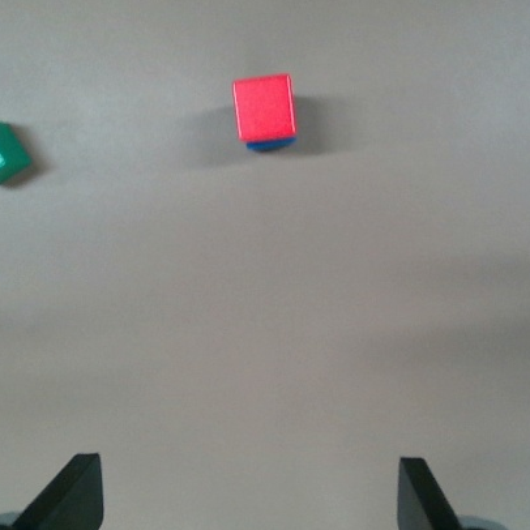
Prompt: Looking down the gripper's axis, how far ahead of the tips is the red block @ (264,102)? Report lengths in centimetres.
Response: 28.2cm.

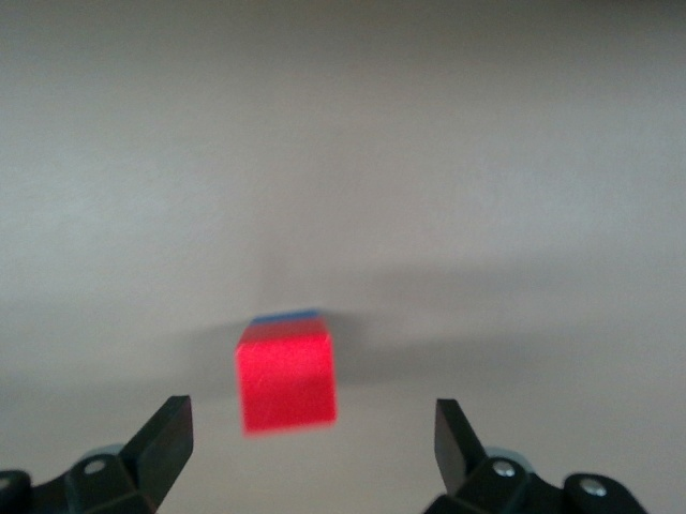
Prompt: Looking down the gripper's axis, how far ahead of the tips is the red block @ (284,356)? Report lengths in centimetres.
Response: 5.9cm.

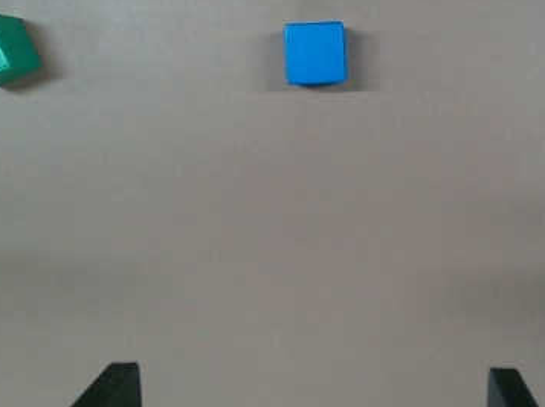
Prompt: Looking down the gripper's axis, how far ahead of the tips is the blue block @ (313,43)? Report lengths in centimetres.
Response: 32.2cm.

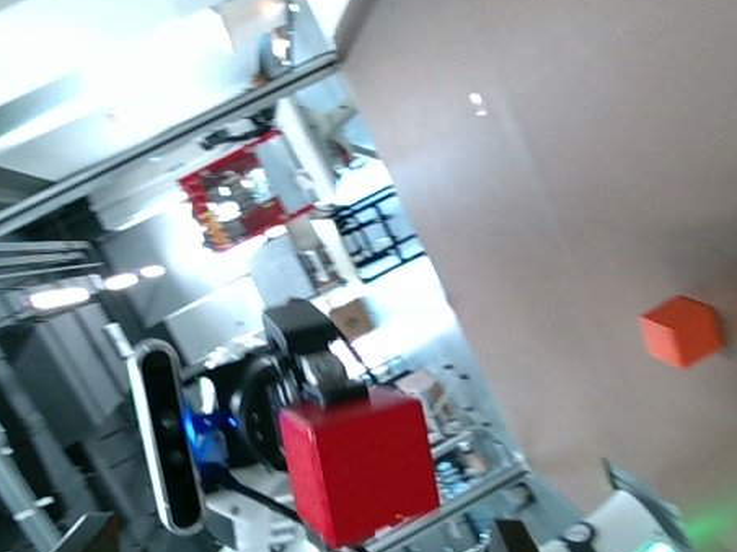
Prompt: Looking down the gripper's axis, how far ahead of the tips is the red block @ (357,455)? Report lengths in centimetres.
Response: 5.5cm.

